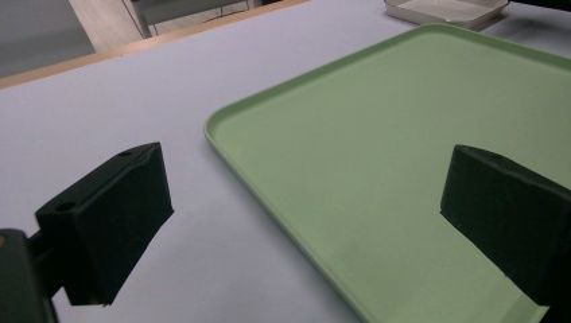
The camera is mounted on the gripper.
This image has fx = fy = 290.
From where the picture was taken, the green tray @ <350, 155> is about 25 cm away.
